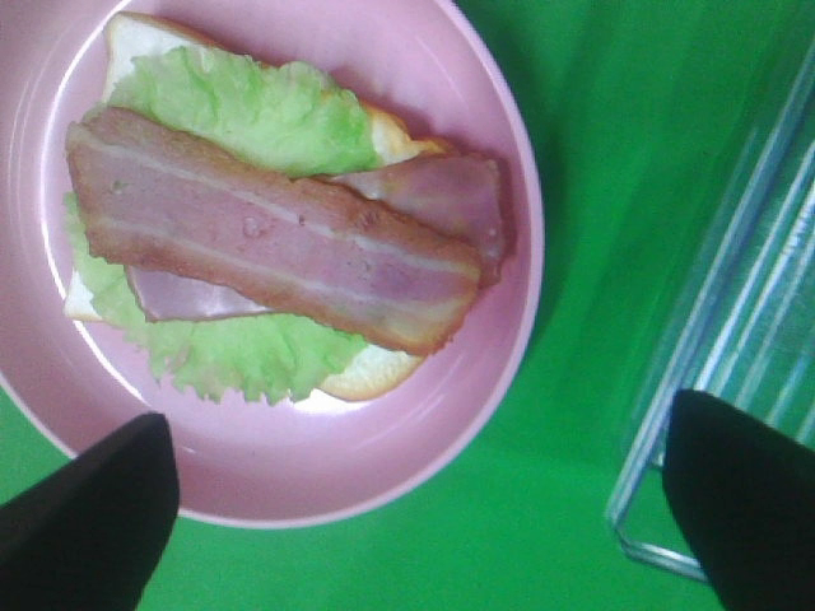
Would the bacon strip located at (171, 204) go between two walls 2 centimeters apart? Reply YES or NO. NO
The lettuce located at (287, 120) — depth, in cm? 19.2 centimeters
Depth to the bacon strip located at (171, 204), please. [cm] 19.7 centimeters
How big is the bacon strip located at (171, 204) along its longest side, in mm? 130 millimeters
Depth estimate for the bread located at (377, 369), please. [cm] 21.0 centimeters
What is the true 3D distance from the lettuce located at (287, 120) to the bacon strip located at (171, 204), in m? 0.044 meters
